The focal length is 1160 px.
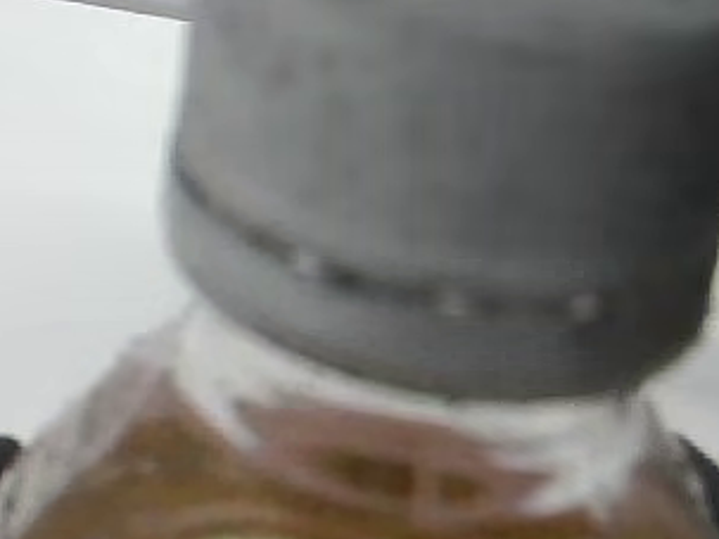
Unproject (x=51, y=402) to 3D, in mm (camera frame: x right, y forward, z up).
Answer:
(-81, 307, -35)

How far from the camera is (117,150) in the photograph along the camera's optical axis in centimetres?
43.5

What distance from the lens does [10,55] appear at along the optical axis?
0.503 metres

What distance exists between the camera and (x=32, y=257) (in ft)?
1.198

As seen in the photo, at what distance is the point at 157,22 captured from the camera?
1.837 feet

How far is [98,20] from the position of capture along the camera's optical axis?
55.4 centimetres

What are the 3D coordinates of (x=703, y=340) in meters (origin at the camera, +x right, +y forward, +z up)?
(0.105, 0.369, -0.021)

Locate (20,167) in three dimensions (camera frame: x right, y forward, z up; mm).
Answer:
(-123, 415, 37)

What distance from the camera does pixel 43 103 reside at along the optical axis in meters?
0.464

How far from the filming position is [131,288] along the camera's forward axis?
14.08 inches

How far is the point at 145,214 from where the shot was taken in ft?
1.301

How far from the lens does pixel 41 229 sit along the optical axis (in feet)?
1.250
